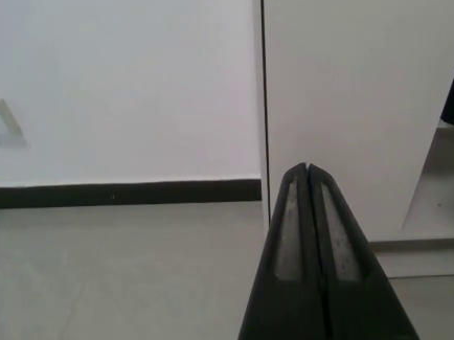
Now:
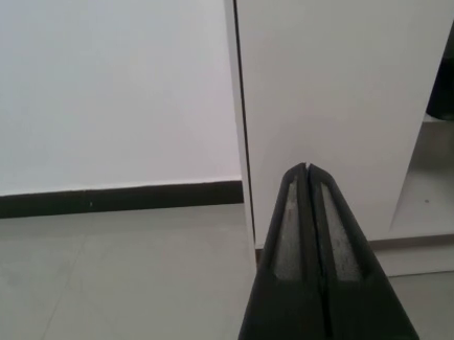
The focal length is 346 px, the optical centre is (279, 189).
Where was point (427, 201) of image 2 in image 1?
[439, 205]
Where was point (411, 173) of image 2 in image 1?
[424, 176]
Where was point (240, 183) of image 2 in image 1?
[258, 181]
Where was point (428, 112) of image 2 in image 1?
[443, 118]
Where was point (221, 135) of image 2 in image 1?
[240, 135]
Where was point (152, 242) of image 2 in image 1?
[170, 235]
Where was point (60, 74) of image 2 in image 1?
[91, 73]
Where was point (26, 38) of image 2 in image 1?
[62, 39]
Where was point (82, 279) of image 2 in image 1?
[103, 269]
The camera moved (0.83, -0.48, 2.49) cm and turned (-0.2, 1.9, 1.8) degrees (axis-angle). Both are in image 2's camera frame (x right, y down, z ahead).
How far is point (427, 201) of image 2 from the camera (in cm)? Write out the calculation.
Match in image 1: (439, 205)
Lens distortion: small
Without the rotation = (439, 205) rotated by (0.2, -1.9, -1.8) degrees = (426, 199)
Shift in y = 199 − 201 = -2 px, too small to triangulate
Depth by eye ≈ 74.2 cm
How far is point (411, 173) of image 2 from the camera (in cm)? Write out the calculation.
Match in image 1: (424, 176)
Lens distortion: small
Without the rotation = (424, 176) rotated by (0.2, -1.9, -1.8) degrees = (410, 171)
Shift in y = 171 − 173 = -2 px, too small to triangulate
Depth by eye ≈ 79.9 cm
